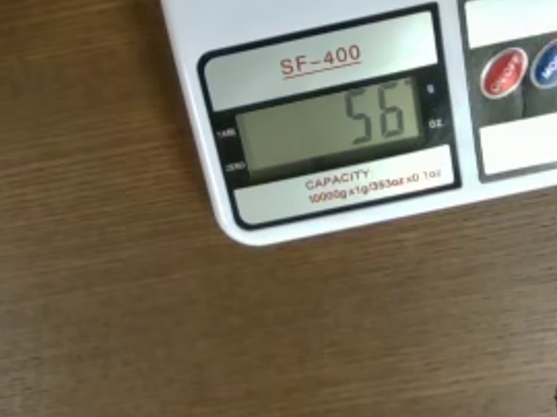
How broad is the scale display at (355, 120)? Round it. Around 2 centimetres across.
